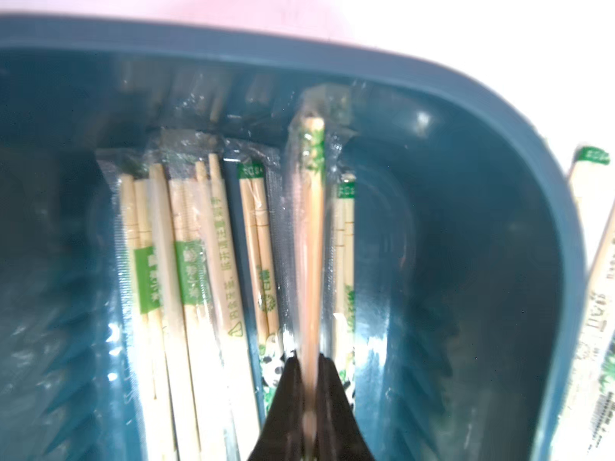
**I'd like the distance from the camera to the box at pixel (559, 240). Tell me briefly.**
Somewhere near 57mm.

**Using depth, how far is the box at pixel (559, 240) from pixel (120, 422)? Tell me briefly.**
Roughly 180mm in a straight line.

**Q: distance between pixel (607, 411) and pixel (295, 300)? Tell me briefly.**
I'd say 170mm.

**Check whether the distance from the camera to pixel (378, 311) is below 180mm. Write 1 for yes and 0 for no.**
1

**What's the range from the camera to pixel (607, 411)? Tell me briefly.**
Its depth is about 134mm.

**How far away from the viewer does pixel (237, 325) sit? Tell me briefly.**
116mm.

**What's the range from the camera to pixel (409, 299)? Tell me briefly.**
Its depth is about 120mm.

**depth from camera for pixel (188, 277)
Tell me briefly.**
Looks like 111mm.

